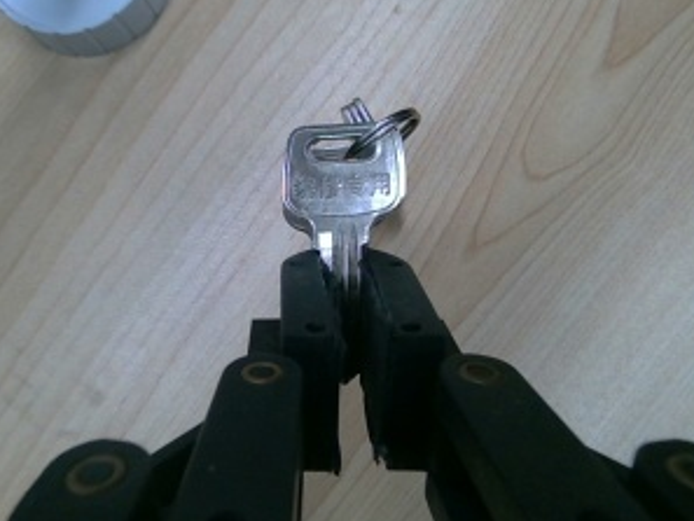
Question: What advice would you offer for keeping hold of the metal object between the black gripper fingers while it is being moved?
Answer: Keep the fingers firmly closed on its flat sides so that it does not slip or twist.

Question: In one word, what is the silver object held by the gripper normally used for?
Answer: Unlocking

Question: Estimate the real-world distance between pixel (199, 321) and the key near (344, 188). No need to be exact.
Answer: around 8 centimetres

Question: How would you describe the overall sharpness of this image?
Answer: Slightly soft and grainy.

